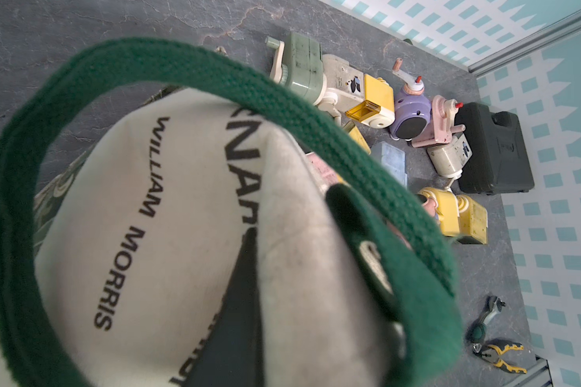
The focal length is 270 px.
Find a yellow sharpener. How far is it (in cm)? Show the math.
Position in the image: (372, 112)
Edge pixels: (366, 124), (386, 82)
Size in pixels = √((386 − 366)² + (124 − 82)²) = 47 px
Physical size ≈ 7.7 cm
Distance from the camera = focal length × physical size ÷ size in pixels = 270 × 7.7 ÷ 47 = 44.2 cm
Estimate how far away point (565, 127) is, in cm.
65.1
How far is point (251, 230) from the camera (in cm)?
8.5
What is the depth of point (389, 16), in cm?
57.4
